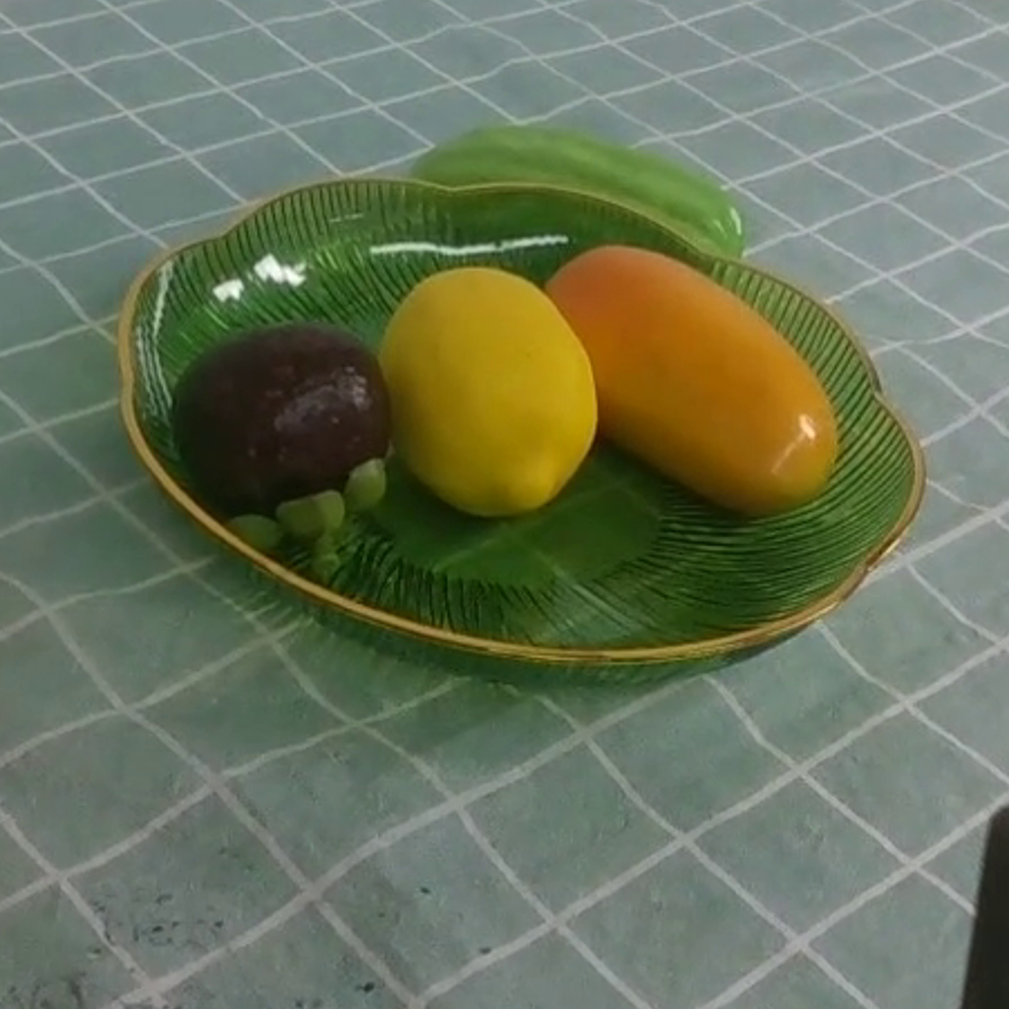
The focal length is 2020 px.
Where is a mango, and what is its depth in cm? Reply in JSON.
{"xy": [714, 399], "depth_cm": 59.9}
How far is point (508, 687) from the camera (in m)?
0.549
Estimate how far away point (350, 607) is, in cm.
52.5
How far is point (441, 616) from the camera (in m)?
0.564
